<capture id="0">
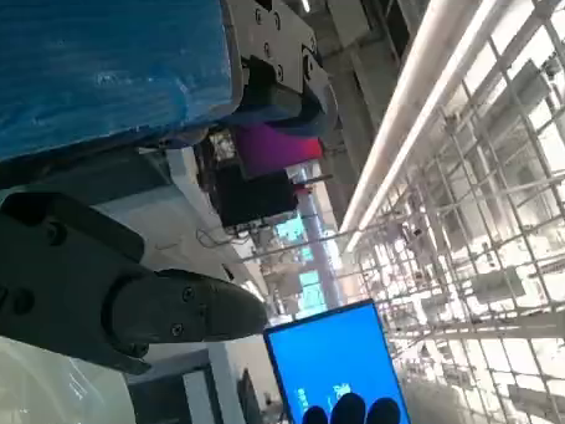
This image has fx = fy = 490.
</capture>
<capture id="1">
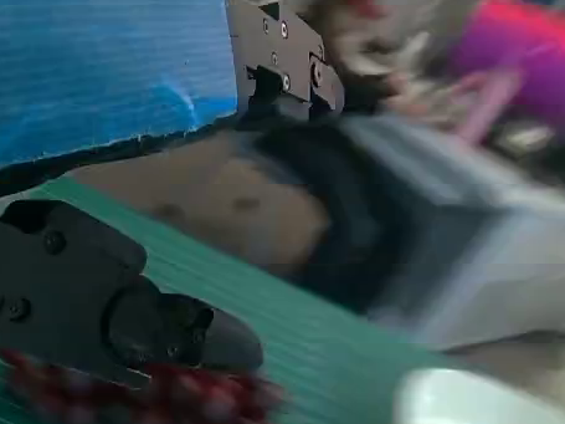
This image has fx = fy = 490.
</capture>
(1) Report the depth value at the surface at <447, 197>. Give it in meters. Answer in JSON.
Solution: {"answer_m": 1.58}
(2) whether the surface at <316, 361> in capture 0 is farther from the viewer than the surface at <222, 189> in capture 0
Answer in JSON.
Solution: {"answer": false}
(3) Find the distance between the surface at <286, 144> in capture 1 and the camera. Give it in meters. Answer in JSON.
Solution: {"answer_m": 1.67}
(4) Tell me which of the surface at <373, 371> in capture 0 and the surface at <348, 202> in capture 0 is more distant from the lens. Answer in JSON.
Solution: {"answer": "surface at <348, 202> in capture 0"}
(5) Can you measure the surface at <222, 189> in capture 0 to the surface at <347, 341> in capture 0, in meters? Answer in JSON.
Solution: {"answer_m": 1.52}
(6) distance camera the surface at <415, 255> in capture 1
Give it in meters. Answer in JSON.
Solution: {"answer_m": 1.66}
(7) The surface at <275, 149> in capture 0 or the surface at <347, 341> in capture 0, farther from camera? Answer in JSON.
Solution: {"answer": "surface at <275, 149> in capture 0"}
